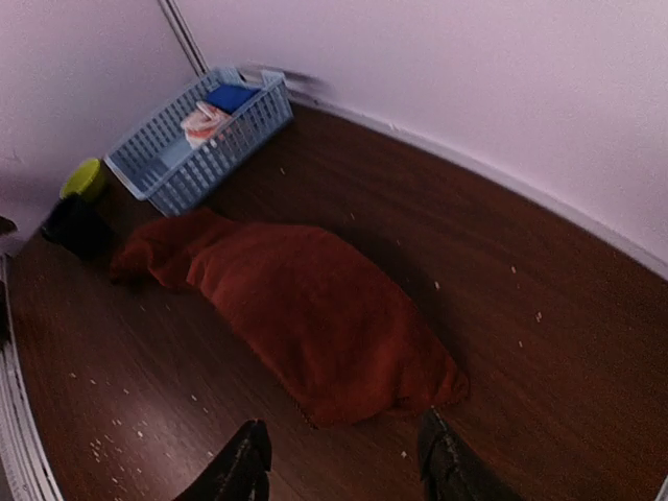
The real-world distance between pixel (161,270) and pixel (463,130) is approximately 17 inches.
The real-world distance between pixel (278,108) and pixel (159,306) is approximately 14 inches.
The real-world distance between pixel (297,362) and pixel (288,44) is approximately 20 inches.
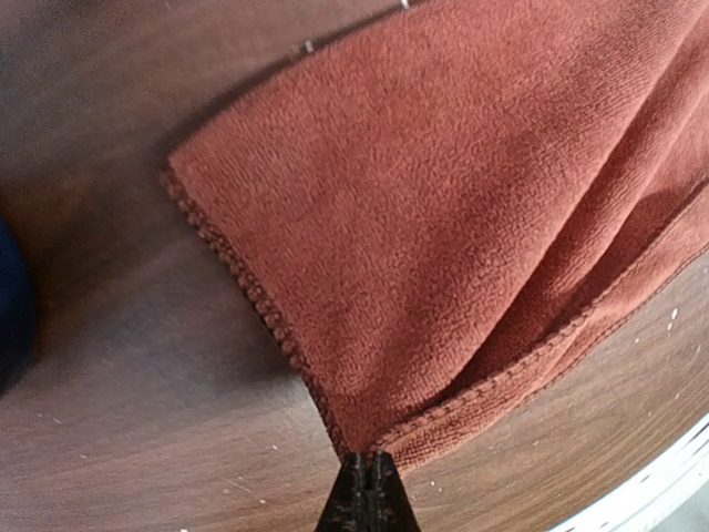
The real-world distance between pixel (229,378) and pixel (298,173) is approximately 3 inches.
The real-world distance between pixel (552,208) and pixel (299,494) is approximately 6 inches.
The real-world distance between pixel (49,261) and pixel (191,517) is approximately 5 inches.
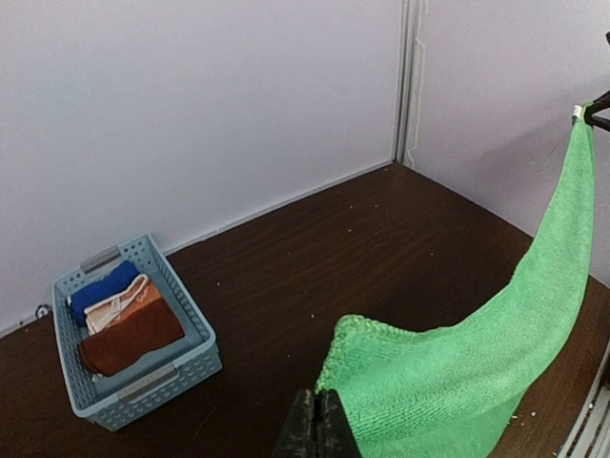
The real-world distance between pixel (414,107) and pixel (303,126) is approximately 14 inches.
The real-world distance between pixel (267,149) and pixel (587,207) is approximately 23 inches.
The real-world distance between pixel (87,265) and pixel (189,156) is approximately 11 inches.
